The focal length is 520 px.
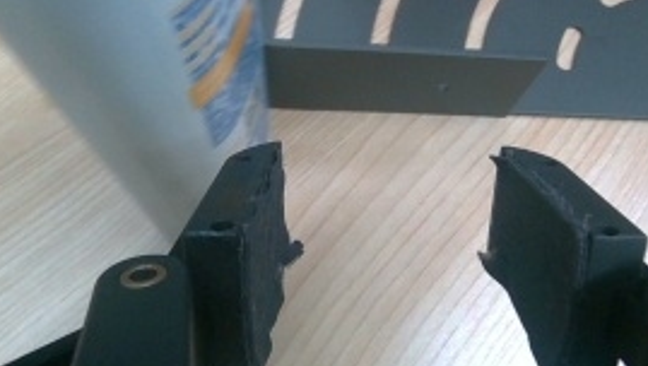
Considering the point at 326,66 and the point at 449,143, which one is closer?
the point at 326,66

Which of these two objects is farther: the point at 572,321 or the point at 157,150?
the point at 157,150

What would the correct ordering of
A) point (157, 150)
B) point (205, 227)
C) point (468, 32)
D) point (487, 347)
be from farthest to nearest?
point (468, 32) → point (487, 347) → point (157, 150) → point (205, 227)

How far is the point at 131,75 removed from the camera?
8.0 cm

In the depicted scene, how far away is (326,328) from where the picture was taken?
0.583 feet

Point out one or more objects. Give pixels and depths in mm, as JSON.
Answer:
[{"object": "white bottle", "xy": [121, 15], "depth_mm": 70}]

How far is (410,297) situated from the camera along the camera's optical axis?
0.600 ft

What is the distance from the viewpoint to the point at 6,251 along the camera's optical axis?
182mm

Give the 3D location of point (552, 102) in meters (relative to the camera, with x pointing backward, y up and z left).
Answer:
(-0.214, 0.034, -0.096)

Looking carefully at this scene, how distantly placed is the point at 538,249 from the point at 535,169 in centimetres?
1.5

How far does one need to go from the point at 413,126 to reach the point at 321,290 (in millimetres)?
75

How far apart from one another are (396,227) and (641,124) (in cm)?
11.8

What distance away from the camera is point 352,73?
0.183 m

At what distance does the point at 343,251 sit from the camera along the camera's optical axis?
0.188 metres

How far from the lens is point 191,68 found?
0.287 feet

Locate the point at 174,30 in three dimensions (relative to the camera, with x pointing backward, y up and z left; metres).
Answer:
(-0.078, 0.023, 0.022)

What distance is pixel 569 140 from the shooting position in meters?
0.210

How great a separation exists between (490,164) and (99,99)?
0.156 m
